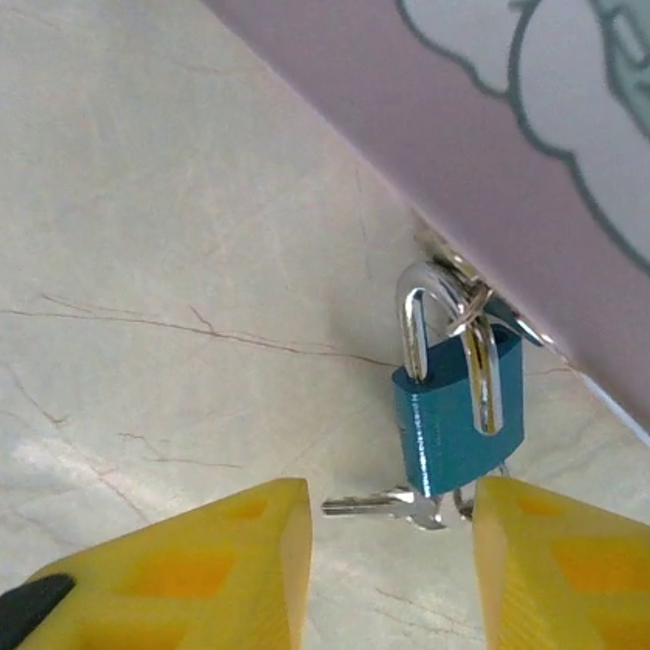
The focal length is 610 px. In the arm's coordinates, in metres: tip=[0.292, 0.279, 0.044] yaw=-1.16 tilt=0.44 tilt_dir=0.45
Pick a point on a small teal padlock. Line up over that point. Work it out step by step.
Small teal padlock: pixel (458, 387)
Spot straight below the gripper: (392, 459)
Offset right in the image ≈ 0.012 m
Offset up in the image ≈ 0.015 m
Image right, in the arm's axes = (cos(yaw), sin(yaw)) = (cos(-1.16), sin(-1.16)) = (0.399, -0.917)
Image up, in the arm's axes = (-sin(yaw), cos(yaw)) = (0.917, 0.399)
Move = offset right × image right + offset up × image up = 0.012 × (0.399, -0.917) + 0.015 × (0.917, 0.399) = (0.019, -0.005) m
Goal = tip + move = (0.292, 0.279) + (0.019, -0.005) = (0.311, 0.274) m
Length of the move = √(0.019² + (-0.005)²) = 0.01965 m
Lined up to begin with (within 0.02 m)? 0.01965 < 0.02, so yes
